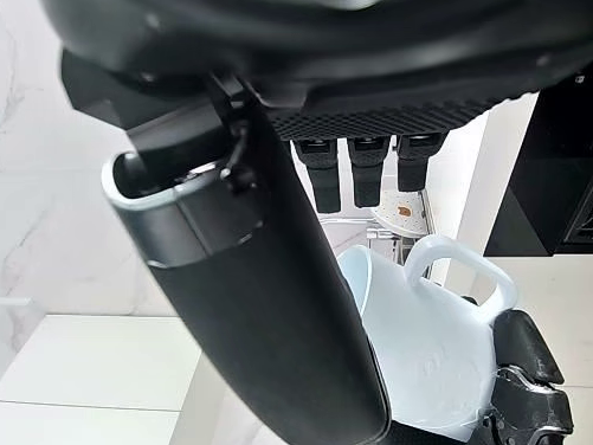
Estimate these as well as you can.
please estimate depth for pixel (271, 311)
(in mm) Digits only.
=> 65
What depth would a depth sensor at the camera report for pixel (214, 346) (mm)? Digits only.
=> 70
Is pixel (334, 391) located more distant from the camera compared to pixel (471, 82)?
=> Yes.
What's the depth of pixel (302, 12) in this frame (mm)? Digits only.
=> 44
Is pixel (515, 97) less than 30 mm away from where the picture was taken?
=> No.
Pixel (263, 224) is how far from the camera (mm)? Digits only.
=> 60
